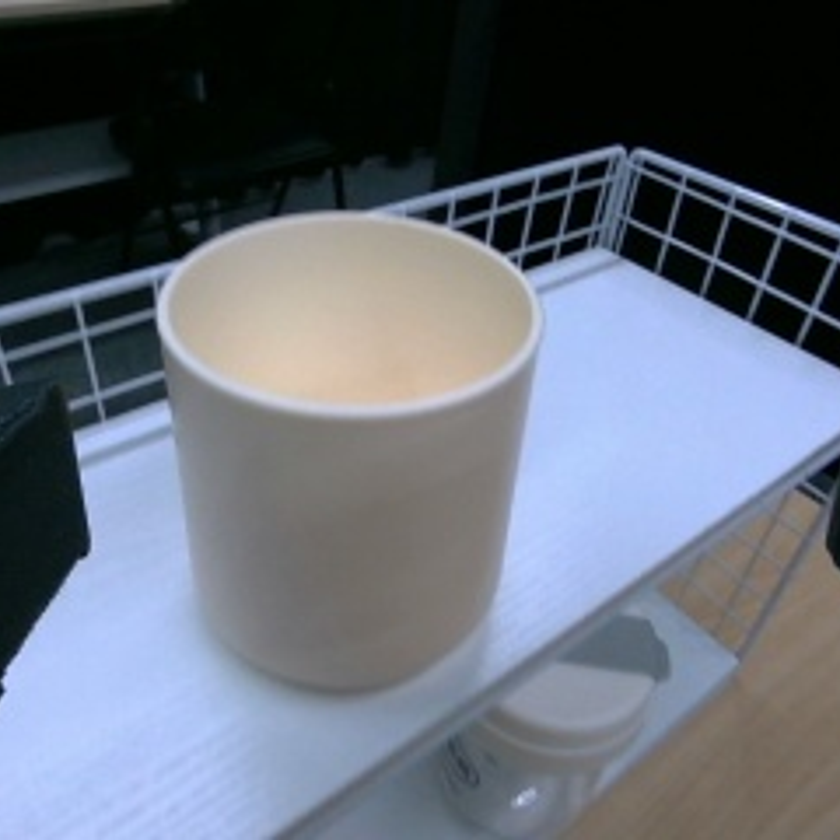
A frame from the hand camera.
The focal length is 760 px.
Before I go further, how long is the cream cup? Round it.
Best guess, 12 centimetres.
How much distance separates the camera from the jar? Round it.
About 26 centimetres from the camera.
To pick up the cream cup, how wide is it across? Round it.
About 7 centimetres.
Tell me the distance from the camera to the cream cup. Round it.
I'd estimate 13 centimetres.
